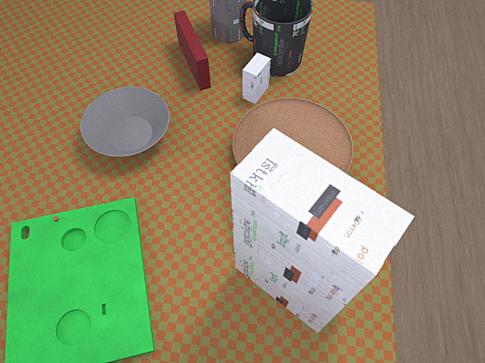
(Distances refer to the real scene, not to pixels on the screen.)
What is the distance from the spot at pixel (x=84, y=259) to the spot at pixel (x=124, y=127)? 22.9 centimetres
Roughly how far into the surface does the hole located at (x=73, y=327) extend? 0.5 centimetres
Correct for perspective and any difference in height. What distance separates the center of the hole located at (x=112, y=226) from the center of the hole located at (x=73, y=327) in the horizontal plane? 13.8 centimetres
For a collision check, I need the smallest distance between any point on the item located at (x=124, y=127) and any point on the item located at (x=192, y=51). 7.5 centimetres
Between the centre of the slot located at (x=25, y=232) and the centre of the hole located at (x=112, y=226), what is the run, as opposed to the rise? 12.1 centimetres
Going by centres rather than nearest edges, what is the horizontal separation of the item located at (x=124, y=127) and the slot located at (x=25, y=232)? 21.4 centimetres
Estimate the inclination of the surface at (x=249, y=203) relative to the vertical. 0 deg
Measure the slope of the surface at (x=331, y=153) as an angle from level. 0 deg
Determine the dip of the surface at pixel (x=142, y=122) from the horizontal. 1 deg
